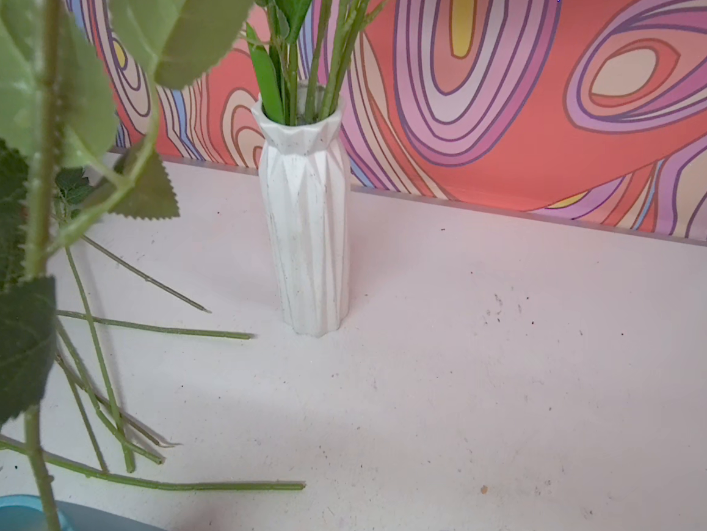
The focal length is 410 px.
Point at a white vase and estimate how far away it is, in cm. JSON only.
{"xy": [304, 173], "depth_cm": 33.5}
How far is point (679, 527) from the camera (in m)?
0.380
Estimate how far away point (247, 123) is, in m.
0.641
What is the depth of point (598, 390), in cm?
45.5
